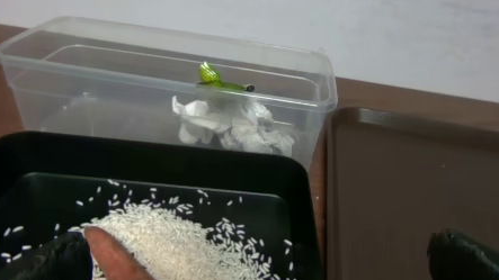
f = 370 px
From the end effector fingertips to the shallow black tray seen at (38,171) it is 32 centimetres.
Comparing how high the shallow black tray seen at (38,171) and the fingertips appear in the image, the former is higher.
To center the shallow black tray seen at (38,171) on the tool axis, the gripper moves 20 centimetres left and 12 centimetres down.
